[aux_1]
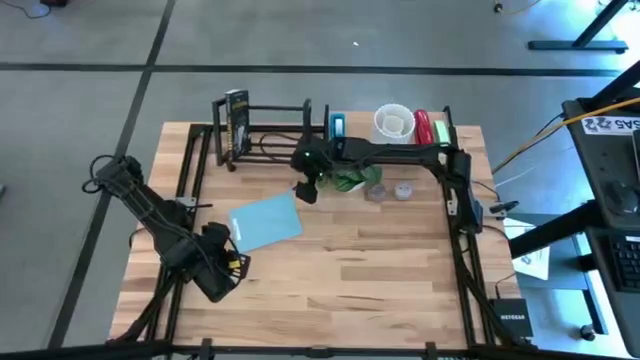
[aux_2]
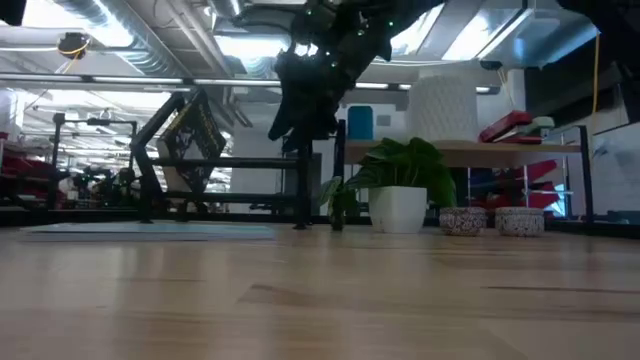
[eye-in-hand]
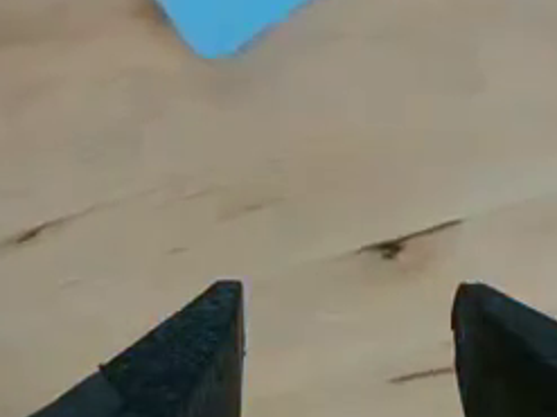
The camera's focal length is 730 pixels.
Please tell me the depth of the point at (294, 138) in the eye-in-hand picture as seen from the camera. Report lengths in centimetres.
25.7

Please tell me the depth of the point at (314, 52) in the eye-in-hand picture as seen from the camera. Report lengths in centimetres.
25.3

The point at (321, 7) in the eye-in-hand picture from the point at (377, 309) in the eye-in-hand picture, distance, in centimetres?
11.0

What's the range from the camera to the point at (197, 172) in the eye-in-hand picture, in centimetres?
25.5

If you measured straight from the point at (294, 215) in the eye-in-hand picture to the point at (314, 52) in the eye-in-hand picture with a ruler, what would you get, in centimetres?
5.7

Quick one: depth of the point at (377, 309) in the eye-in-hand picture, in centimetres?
27.1

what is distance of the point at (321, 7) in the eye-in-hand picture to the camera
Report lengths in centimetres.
25.0

